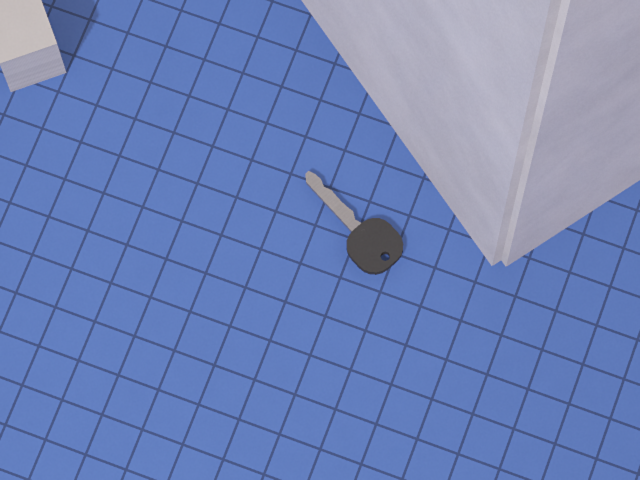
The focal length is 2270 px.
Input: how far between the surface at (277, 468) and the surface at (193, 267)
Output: 9.3 cm.
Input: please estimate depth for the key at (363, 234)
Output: 95.3 cm.
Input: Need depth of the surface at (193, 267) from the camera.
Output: 95.3 cm.
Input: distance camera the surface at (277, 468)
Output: 92.8 cm.
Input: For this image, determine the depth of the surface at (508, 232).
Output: 91.4 cm.
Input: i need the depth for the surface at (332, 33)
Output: 97.1 cm.
